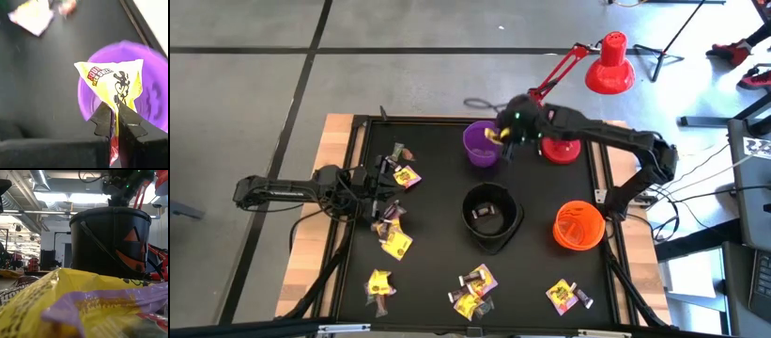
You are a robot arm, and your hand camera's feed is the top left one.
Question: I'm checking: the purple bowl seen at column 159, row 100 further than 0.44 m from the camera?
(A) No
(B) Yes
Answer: A

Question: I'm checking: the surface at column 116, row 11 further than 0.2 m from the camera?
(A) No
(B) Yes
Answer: B

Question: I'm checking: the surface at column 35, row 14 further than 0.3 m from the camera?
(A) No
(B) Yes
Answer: B

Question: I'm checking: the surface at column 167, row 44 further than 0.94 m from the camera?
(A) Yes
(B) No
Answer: B

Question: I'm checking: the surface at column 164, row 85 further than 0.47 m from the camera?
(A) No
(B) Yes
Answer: A

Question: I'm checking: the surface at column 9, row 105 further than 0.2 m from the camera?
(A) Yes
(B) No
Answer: A

